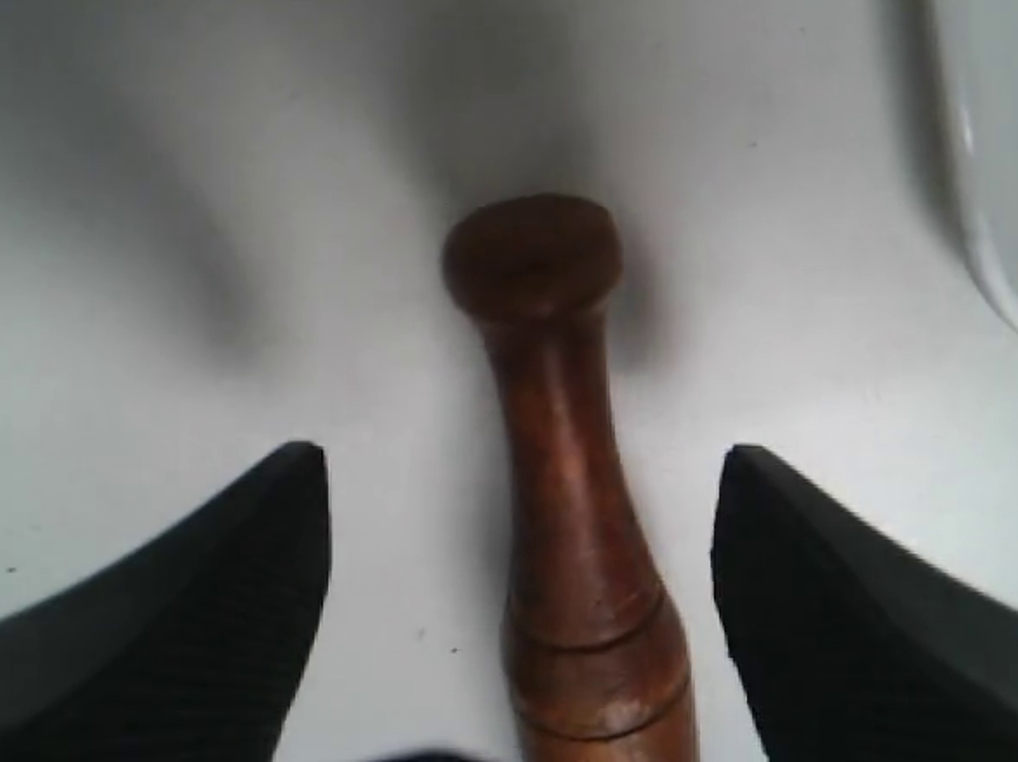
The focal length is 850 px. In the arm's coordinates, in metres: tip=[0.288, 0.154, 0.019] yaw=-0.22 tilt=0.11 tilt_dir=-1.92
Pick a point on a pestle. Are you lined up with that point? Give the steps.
Pestle: at (565, 502)
Spot straight below the gripper: (521, 523)
Gap right in the picture ≈ 0.006 m
Gap up in the picture ≈ 0.004 m
Picture right, in the arm's axes = (cos(yaw), sin(yaw)) = (cos(-0.22), sin(-0.22)) = (0.976, -0.218)
Picture up, in the arm's axes = (-sin(yaw), cos(yaw)) = (0.218, 0.976)
Move = gap right × picture right + gap up × picture up = 0.006 × (0.976, -0.218) + 0.004 × (0.218, 0.976) = (0.007, 0.003) m
New position = tip + move = (0.288, 0.154) + (0.007, 0.003) = (0.295, 0.157) m
Distance to move = √(0.007² + 0.003²) = 0.008 m
Lined up (within 0.02 m)? 0.008 < 0.02, so yes
